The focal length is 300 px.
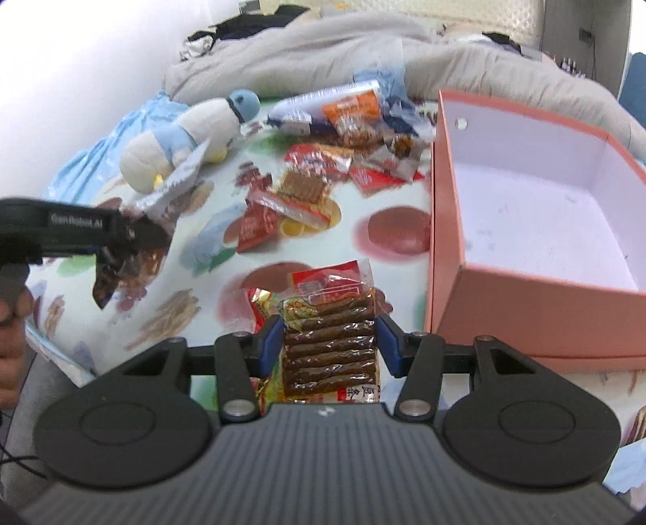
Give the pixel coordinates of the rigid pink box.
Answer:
[448, 225]

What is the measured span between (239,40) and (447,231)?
1.412m

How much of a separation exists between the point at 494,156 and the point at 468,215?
146mm

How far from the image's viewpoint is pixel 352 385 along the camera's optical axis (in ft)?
0.413

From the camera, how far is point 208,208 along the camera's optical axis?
0.401 m

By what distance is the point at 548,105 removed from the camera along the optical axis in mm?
509

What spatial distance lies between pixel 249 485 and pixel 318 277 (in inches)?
4.86

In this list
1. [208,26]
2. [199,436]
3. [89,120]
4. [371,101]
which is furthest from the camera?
[208,26]

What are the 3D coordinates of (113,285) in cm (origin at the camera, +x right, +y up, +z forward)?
(-16.9, -2.8, 19.1)

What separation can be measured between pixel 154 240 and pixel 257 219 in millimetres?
146

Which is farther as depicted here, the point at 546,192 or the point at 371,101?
the point at 371,101

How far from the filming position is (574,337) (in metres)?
0.150

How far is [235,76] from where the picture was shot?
65.0 cm

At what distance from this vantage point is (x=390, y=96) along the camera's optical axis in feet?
1.619

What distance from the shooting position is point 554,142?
1.125 feet

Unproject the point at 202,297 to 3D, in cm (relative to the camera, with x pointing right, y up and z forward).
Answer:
(-13.0, -4.9, 28.9)

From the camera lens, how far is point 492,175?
0.402 m

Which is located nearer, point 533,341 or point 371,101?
point 533,341
